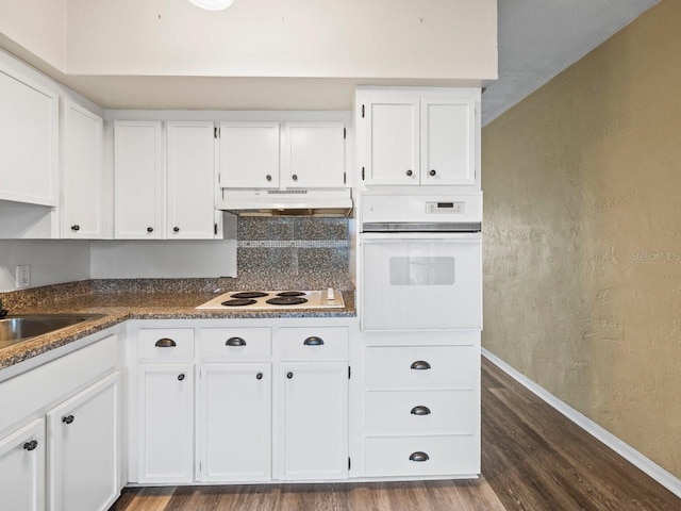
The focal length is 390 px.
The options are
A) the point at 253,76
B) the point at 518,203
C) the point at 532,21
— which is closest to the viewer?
the point at 253,76

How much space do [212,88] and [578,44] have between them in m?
2.39

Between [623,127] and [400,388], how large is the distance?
210cm

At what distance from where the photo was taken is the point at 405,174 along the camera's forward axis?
6.81ft

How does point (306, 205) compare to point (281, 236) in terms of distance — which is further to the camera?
point (281, 236)

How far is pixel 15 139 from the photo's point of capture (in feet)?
5.68

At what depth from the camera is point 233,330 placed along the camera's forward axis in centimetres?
203

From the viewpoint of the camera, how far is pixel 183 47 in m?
1.93

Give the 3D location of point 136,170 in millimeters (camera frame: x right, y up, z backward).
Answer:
(-1257, 522, -2412)

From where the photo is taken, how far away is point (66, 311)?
211 centimetres

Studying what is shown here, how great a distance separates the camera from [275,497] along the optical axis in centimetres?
201

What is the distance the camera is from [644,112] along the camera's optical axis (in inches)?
88.8

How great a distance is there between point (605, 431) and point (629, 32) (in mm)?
2491

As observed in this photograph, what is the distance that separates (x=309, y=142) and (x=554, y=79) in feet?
6.92

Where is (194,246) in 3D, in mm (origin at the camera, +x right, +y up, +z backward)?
(-1033, 64, -2760)

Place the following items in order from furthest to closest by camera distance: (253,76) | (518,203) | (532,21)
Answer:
(518,203), (532,21), (253,76)

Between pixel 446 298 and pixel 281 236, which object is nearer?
pixel 446 298

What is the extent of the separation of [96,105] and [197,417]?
1.91m

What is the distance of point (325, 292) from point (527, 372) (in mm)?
2104

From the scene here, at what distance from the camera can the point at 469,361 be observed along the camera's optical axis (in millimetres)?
2076

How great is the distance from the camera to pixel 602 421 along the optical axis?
8.46 feet

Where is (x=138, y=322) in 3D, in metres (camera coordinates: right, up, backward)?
(-1.04, -0.34, -2.03)
